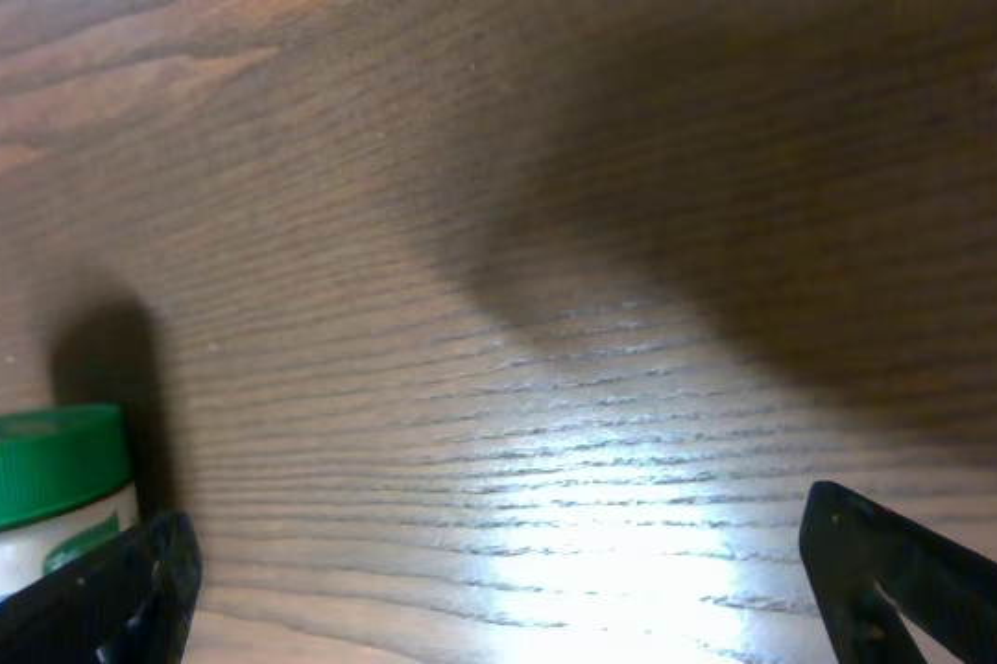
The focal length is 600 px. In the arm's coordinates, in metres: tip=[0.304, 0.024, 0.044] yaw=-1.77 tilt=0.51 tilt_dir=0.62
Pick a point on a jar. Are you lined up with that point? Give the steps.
Jar: at (15, 480)
Spot straight below the gripper: (573, 452)
Offset right in the picture ≈ -0.142 m
Offset up in the picture ≈ -0.013 m
Picture right, in the arm's axes = (cos(yaw), sin(yaw)) = (cos(-1.77), sin(-1.77)) = (-0.198, -0.980)
Picture up, in the arm's axes = (-sin(yaw), cos(yaw)) = (0.980, -0.198)
Move = offset right * picture right + offset up * picture up = -0.142 * (-0.198, -0.980) + (-0.013) * (0.980, -0.198) = (0.015, 0.142) m
New position = tip + move = (0.304, 0.024) + (0.015, 0.142) = (0.319, 0.166) m
Distance to move = sqrt(0.015^2 + 0.142^2) = 0.143 m
Lined up (within 0.02 m)? 0.143 >= 0.02, so no
